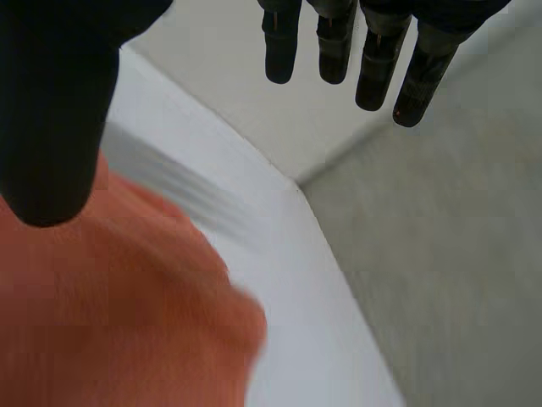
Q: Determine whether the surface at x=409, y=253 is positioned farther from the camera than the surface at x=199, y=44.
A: yep
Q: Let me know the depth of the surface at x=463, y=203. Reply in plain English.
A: The camera sees the surface at x=463, y=203 at a depth of 63.5cm.
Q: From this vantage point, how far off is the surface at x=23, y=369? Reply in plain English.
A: The distance between the lens and the surface at x=23, y=369 is 16.7cm.
